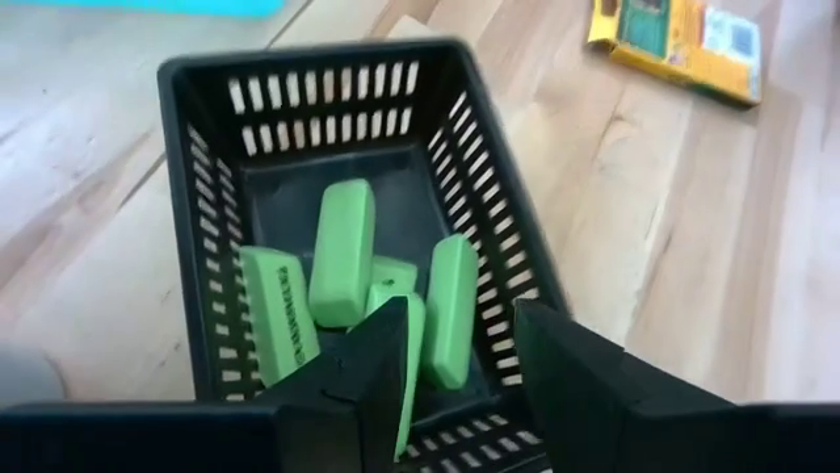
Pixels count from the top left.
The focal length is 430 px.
Can you confirm the jaws are lined up with the basket at (293, 120) to within 5 centimetres? Write 1 for yes and 0 for no.
0
What's the camera's distance to the basket at (293, 120)?
18 centimetres.
